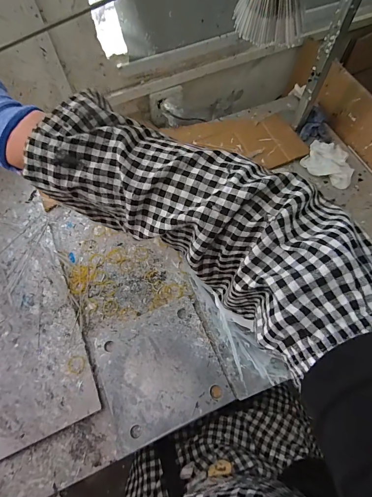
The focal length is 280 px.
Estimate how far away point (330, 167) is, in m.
0.663
